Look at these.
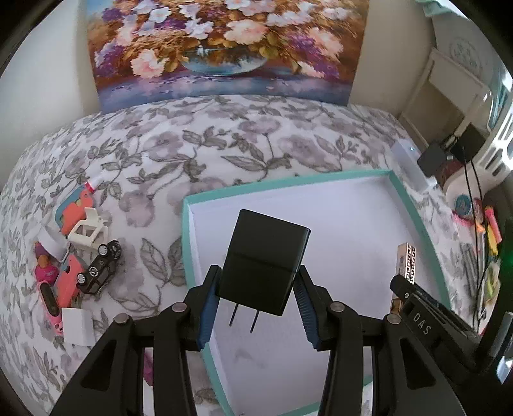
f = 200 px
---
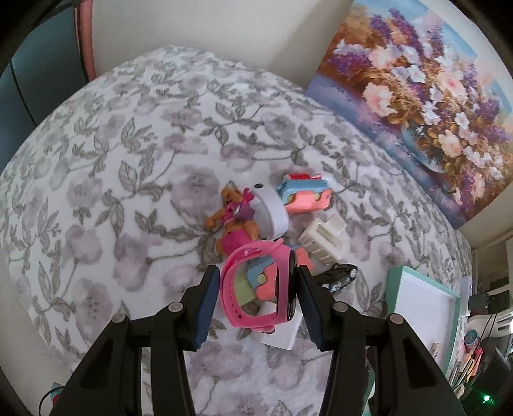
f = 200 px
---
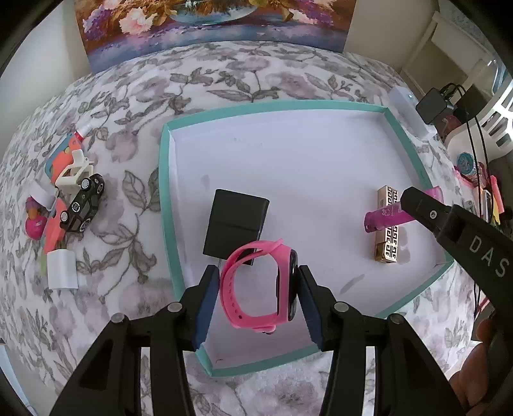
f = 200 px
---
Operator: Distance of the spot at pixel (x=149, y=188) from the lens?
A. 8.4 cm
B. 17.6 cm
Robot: B
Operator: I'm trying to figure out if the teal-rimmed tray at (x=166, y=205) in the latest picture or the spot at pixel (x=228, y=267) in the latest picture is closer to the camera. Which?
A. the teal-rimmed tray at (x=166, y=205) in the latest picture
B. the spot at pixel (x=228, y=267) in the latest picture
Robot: B
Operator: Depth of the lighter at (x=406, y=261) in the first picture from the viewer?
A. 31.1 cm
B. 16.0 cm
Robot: B
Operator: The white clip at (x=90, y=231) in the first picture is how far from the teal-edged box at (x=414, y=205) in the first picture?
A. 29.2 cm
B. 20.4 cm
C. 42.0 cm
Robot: C
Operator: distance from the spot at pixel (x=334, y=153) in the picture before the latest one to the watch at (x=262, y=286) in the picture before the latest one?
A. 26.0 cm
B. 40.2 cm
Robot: A
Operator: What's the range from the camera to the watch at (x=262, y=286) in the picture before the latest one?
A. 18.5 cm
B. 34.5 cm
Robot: A
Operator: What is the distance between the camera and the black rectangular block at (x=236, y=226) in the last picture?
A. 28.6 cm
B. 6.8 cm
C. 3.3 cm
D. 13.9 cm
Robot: D
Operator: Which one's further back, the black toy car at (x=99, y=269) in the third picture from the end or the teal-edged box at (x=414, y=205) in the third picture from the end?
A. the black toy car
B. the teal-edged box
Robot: B
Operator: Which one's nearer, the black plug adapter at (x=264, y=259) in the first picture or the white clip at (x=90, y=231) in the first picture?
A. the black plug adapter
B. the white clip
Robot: A
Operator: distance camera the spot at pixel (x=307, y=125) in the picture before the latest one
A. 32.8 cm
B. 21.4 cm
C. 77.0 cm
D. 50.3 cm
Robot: A
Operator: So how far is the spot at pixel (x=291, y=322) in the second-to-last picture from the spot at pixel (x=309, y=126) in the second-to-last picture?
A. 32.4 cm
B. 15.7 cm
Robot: A
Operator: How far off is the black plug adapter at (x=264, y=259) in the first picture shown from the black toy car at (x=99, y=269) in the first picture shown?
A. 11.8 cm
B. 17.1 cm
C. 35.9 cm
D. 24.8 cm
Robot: B
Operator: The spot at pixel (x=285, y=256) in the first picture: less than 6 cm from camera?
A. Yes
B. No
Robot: B
